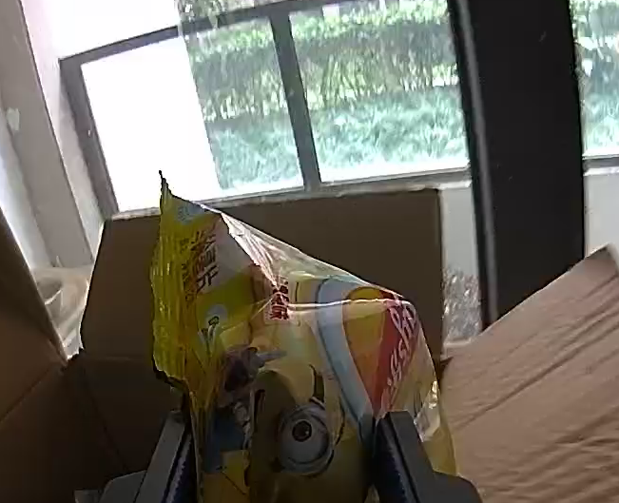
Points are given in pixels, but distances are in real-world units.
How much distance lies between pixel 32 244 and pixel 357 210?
6.014ft

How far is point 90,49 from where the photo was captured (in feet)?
5.903

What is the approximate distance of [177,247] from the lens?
0.128 m

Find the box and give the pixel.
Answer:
[563,394]

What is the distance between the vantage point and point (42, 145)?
5.880 feet

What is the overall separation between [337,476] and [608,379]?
0.438 ft

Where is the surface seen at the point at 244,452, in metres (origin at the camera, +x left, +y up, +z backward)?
(0.012, -0.037, -0.104)

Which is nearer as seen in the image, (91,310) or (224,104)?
(91,310)

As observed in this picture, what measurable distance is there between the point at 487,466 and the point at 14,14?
1886 mm

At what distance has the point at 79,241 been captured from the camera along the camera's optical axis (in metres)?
1.948

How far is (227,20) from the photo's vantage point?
1711mm

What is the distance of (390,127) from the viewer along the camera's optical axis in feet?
5.873

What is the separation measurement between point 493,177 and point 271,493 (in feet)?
0.961

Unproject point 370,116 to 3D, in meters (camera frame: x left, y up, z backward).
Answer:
(-0.190, 0.420, -1.783)

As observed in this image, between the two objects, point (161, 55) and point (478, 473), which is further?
point (161, 55)

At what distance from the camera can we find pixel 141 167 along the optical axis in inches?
77.55

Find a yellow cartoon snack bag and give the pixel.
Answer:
(297, 413)

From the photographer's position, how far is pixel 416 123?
69.70 inches

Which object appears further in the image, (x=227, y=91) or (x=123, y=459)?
(x=227, y=91)
